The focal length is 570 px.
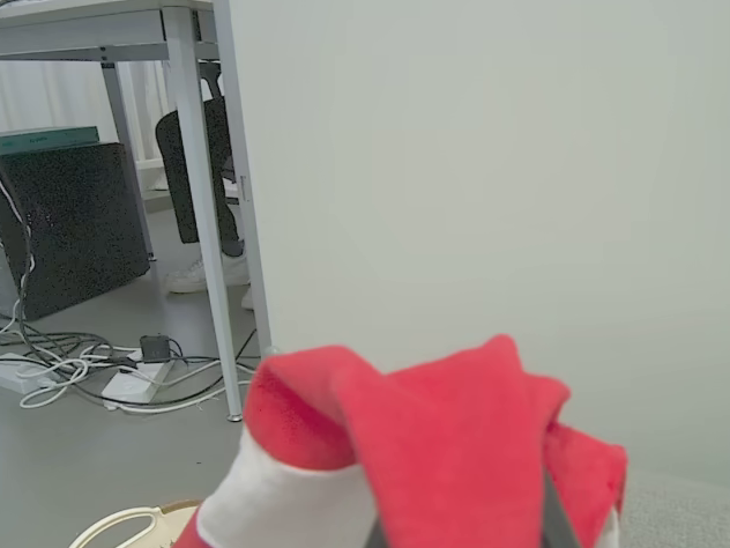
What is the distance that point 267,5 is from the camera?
0.777 metres

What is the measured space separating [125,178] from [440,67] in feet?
5.482

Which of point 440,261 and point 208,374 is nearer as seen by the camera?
point 440,261

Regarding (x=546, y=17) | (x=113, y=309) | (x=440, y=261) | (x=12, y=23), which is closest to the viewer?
(x=546, y=17)

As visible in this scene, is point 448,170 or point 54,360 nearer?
point 448,170

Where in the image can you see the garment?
(449, 484)

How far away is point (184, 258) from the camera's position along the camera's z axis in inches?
96.03

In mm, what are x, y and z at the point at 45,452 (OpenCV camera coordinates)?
(-606, 347, 1180)

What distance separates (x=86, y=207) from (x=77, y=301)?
291 millimetres

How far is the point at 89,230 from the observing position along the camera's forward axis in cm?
199.5

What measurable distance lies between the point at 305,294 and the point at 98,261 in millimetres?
1381

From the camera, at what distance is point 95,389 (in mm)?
1407

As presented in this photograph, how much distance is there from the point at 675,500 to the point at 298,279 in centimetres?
63.6

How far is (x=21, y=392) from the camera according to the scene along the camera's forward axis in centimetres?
143.6

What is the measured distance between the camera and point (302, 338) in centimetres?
91.2

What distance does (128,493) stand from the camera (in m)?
1.036

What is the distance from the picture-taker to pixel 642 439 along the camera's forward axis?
2.182ft

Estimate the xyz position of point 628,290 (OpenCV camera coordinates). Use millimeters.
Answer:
(310, 16, 631)
